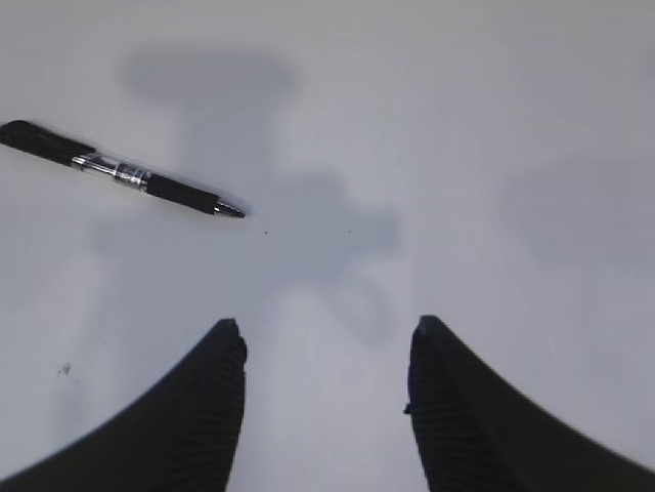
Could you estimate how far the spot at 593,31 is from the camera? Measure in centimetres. 30.8
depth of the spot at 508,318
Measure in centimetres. 28.7
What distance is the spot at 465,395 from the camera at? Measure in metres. 0.083
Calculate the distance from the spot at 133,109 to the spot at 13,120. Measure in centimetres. 6.3
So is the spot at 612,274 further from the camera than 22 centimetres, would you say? yep
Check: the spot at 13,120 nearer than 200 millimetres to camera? nope
